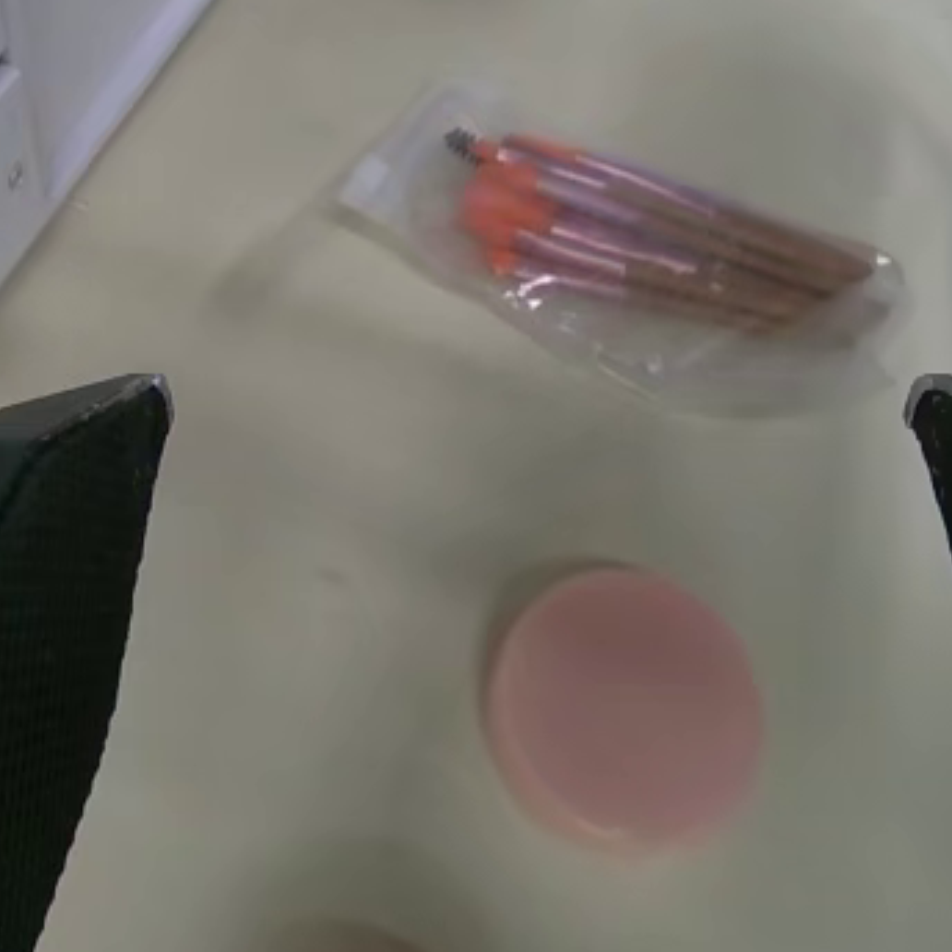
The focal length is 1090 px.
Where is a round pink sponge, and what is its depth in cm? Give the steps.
Position in the image: (624, 709)
Endpoints: (523, 613), (725, 815)
Span in the image = sqrt((725 - 523)^2 + (815 - 613)^2) = 286 px
Real span ≈ 5.5 cm
Depth = focal length * real span / span in the image = 1090 * 5.5 / 286 = 21.0 cm
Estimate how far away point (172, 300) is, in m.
0.261
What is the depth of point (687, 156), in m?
0.316
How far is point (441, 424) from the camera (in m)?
0.255
